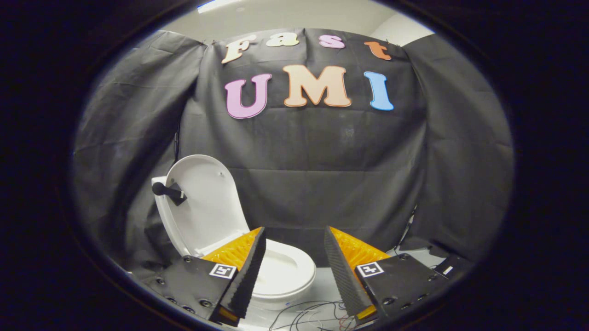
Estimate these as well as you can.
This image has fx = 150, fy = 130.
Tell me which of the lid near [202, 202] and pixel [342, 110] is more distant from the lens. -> pixel [342, 110]
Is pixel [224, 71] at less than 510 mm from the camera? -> no
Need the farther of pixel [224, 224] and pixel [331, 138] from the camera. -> pixel [331, 138]
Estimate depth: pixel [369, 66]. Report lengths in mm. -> 628 mm
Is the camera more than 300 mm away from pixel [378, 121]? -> yes
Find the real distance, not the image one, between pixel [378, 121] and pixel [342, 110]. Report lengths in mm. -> 217 mm
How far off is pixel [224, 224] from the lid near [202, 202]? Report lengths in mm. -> 160 mm
